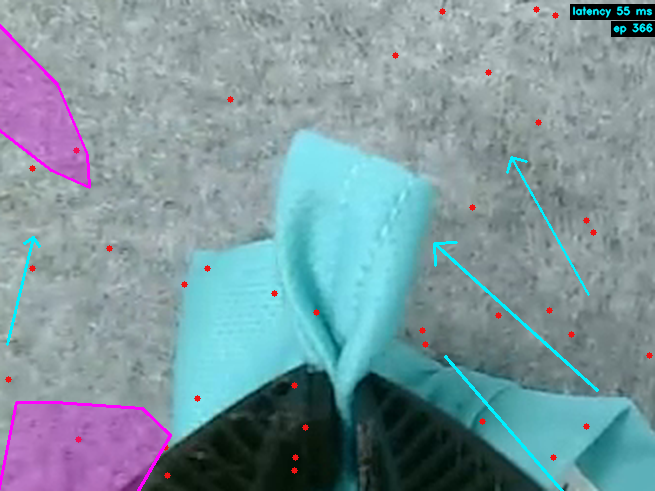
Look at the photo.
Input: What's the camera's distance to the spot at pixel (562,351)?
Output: 7.0 inches
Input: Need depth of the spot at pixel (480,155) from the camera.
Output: 7.3 inches
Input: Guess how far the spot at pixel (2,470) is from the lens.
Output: 6.9 inches
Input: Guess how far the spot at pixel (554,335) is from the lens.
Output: 7.0 inches
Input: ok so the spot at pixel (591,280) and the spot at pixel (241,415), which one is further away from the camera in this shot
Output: The spot at pixel (591,280)
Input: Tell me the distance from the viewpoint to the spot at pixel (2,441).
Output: 7.0 inches
